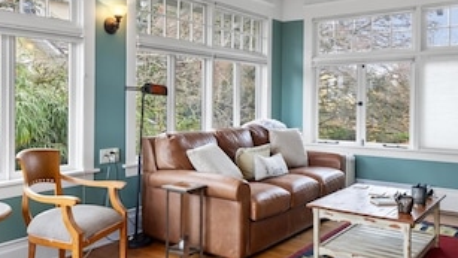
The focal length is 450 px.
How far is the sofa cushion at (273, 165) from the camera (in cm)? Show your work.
Endpoints: (253, 168), (288, 168)
True size: about 33.0 cm
Size in pixels = 288 - 253 = 35 px
Depth = focal length * true size / size in pixels = 450 * 33.0 / 35 = 424.3 cm
